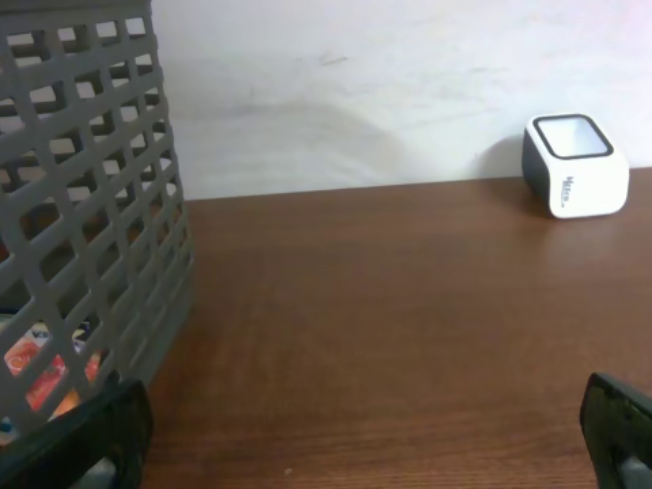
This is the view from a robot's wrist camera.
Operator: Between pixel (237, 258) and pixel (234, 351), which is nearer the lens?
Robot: pixel (234, 351)
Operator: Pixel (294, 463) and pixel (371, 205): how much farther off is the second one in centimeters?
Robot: 30.5
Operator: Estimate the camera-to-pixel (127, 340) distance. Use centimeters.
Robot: 29.3
